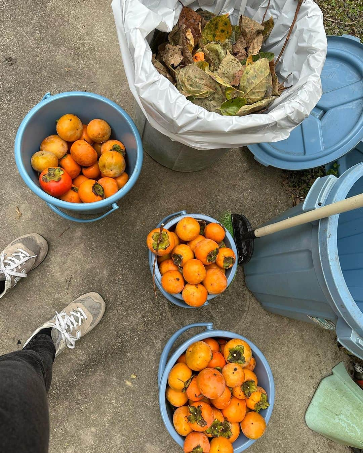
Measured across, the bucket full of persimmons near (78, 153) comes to 11.7 inches.
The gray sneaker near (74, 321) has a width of 3.5 inches.
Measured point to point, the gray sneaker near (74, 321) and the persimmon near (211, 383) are 15.5 inches apart.
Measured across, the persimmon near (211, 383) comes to 2.6 inches.
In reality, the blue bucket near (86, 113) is 12.0 inches wide.
